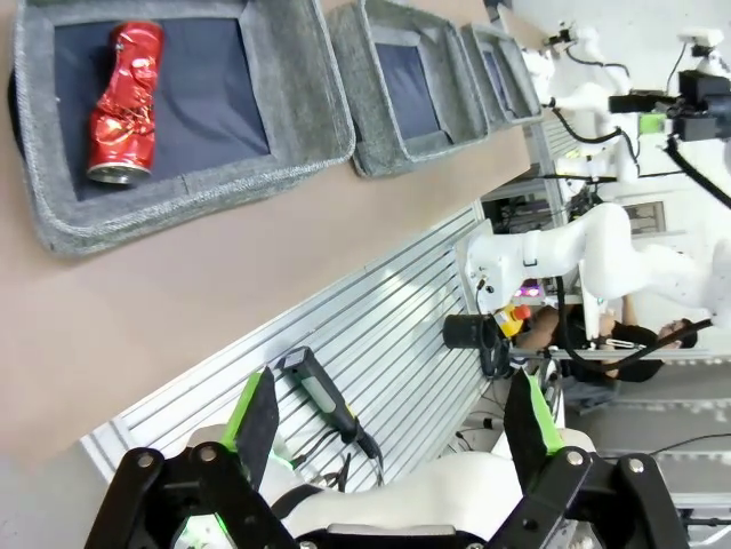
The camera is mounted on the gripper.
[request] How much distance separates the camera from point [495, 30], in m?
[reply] Roughly 0.777 m.
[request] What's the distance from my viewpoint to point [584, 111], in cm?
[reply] Roughly 135.1 cm.
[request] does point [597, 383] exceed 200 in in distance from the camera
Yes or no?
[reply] No.
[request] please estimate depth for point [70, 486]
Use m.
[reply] Roughly 0.359 m.
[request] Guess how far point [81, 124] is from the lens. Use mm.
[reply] Roughly 256 mm.
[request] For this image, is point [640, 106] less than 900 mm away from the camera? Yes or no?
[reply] Yes.
